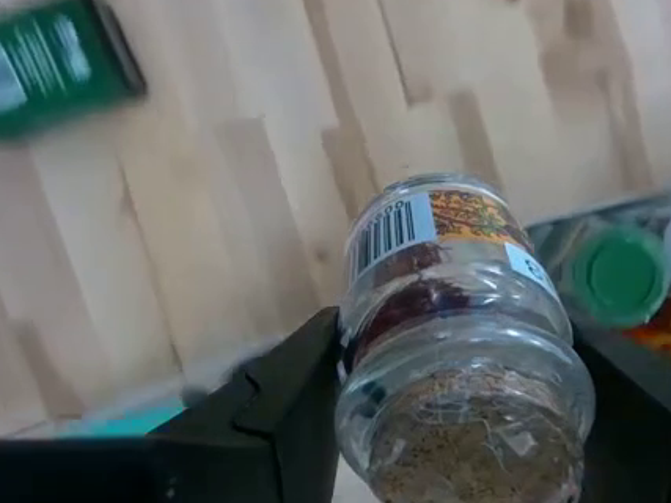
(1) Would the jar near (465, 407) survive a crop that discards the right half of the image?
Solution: No.
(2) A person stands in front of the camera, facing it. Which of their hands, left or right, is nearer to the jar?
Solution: Left.
